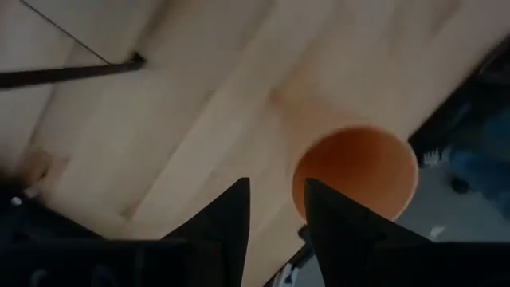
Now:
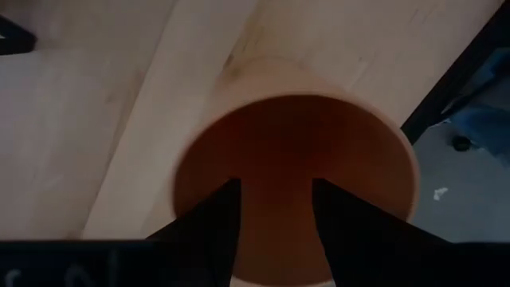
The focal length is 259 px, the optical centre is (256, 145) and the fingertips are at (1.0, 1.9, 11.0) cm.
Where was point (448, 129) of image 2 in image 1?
[448, 173]
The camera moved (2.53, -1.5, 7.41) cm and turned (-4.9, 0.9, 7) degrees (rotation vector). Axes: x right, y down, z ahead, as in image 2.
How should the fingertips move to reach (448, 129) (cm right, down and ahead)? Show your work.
In image 1: (448, 173)
Lens distortion: small
With the camera's turn undone = (448, 173) rotated by (4.9, -0.9, -7) degrees = (442, 128)
Disparity in x = 442 − 448 = -6 px, too small to triangulate
Estimated depth ≈ 22.6 cm
Right of the camera = (x − centre x) × depth / focal length = (448 − 256) × 22.6 / 259 = 16.8 cm
Down from the camera = (y − centre y) × depth / focal length = (129 − 145) × 22.6 / 259 = -1.4 cm
From the fingertips = (right, down, depth) − fingertips = (16.8, -1.4, 22.6) − (1.0, 1.9, 11.0) = (15.8, -3.3, 11.6) cm
Is that point where the fingertips would close? no
